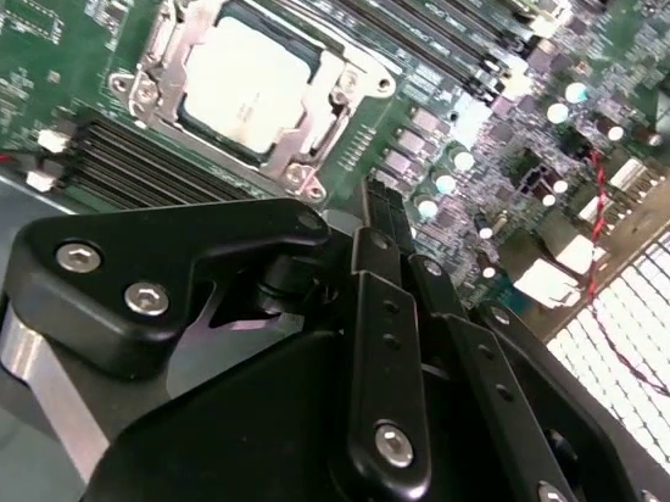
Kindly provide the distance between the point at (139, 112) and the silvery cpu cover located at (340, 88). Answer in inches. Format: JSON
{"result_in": 3.4}

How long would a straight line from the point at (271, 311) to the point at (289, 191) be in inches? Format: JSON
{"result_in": 4.5}

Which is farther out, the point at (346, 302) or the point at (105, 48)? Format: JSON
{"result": "point at (105, 48)"}

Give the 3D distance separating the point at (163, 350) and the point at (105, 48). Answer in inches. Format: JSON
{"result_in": 6.6}

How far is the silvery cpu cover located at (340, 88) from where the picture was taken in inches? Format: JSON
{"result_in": 7.5}

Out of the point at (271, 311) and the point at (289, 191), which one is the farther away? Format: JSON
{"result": "point at (289, 191)"}

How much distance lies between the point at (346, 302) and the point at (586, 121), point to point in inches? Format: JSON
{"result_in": 6.2}

